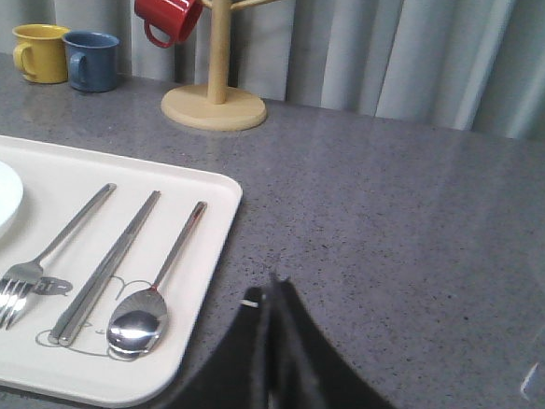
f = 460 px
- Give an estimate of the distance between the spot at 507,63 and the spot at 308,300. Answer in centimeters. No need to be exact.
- Around 52 cm
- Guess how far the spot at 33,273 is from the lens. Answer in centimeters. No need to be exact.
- Around 33 cm
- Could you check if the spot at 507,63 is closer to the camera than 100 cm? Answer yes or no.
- Yes
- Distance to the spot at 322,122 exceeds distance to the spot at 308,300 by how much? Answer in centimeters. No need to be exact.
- Around 31 cm
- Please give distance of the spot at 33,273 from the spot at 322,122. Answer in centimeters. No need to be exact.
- Around 45 cm
